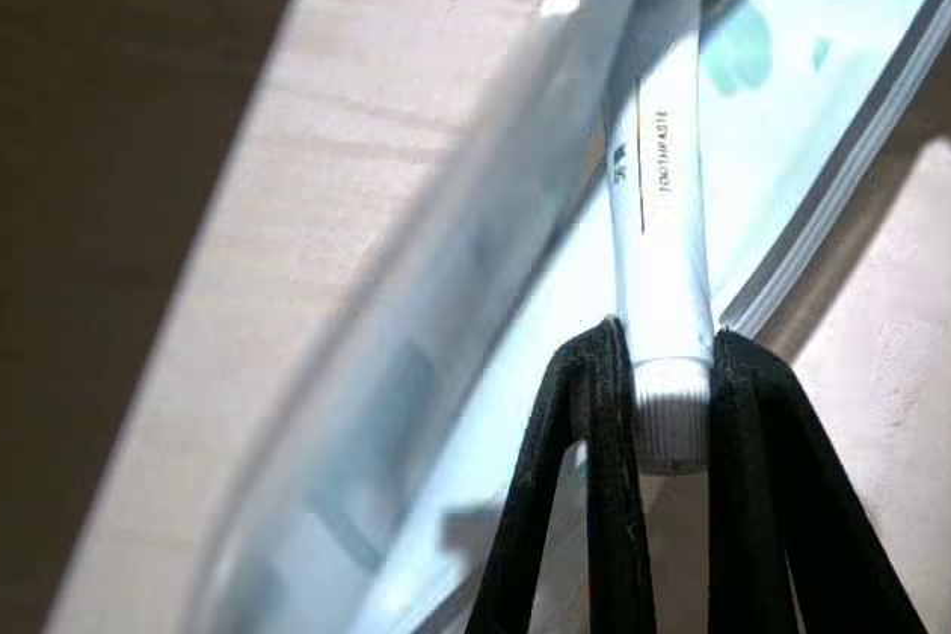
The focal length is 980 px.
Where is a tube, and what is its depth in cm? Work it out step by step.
Location: (657, 68)
Endpoints: (611, 216), (703, 214)
Size in pixels = √((703 − 611)² + (216 − 214)²) = 92 px
Real size ≈ 1.2 cm
Depth = focal length × real size / size in pixels = 980 × 1.2 / 92 = 12.8 cm
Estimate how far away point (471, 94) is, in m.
0.256
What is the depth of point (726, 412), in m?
0.111
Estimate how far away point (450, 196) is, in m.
0.252
